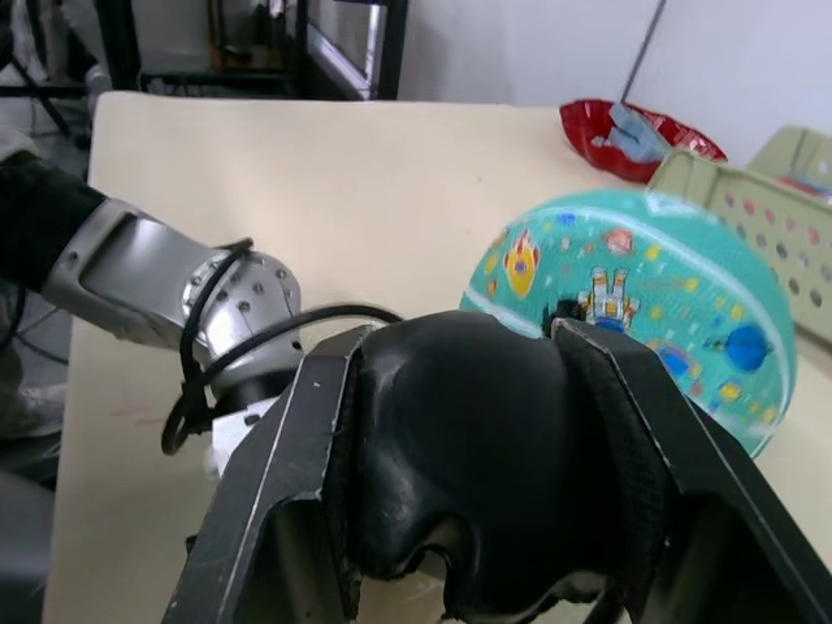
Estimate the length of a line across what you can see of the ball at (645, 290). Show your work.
Physical span: about 14.8 cm
Edge pixels: (511, 222), (796, 367)
Apparent span = sqrt((796 - 511)^2 + (367 - 222)^2) = 320 px
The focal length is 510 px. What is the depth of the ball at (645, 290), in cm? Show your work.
Distance = focal length * physical span / apparent span = 510 * 14.8 / 320 = 23.6 cm
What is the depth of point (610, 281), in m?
0.222
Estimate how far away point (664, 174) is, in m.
0.494
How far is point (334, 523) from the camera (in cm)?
6.1
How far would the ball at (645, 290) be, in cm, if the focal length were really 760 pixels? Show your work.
Distance = focal length * physical span / apparent span = 760 * 14.8 / 320 = 35.1 cm
